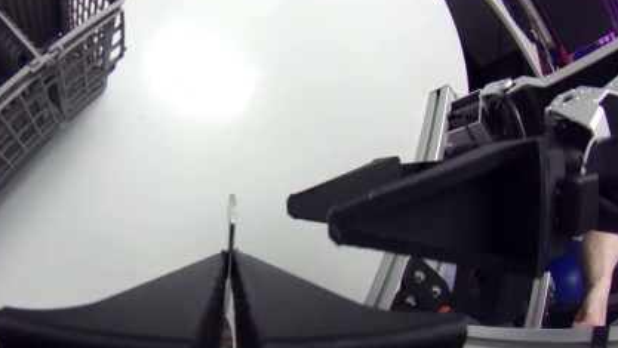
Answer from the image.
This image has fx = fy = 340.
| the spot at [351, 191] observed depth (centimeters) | 19.3 |
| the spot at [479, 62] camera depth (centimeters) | 204.8 |
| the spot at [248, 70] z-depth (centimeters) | 32.0 |
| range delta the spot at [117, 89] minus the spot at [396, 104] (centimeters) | -20.3 |
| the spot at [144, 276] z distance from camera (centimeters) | 22.9 |
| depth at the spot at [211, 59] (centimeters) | 29.9 |
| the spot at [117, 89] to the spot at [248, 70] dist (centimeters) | 13.0 |
